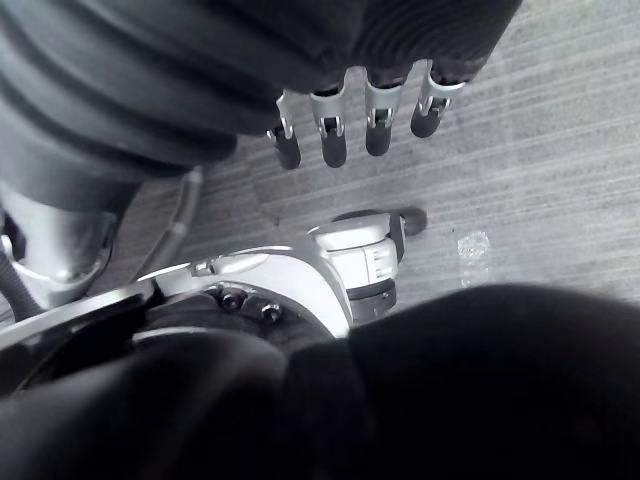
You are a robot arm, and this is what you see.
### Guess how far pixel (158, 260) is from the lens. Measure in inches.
About 27.2 inches

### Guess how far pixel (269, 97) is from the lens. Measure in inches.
About 2.5 inches

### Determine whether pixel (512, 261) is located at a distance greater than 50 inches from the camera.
No

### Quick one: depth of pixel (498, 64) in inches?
About 20.3 inches

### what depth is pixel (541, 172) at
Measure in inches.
About 20.9 inches

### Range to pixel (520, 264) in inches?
About 22.3 inches

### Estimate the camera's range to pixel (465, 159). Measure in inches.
About 21.9 inches

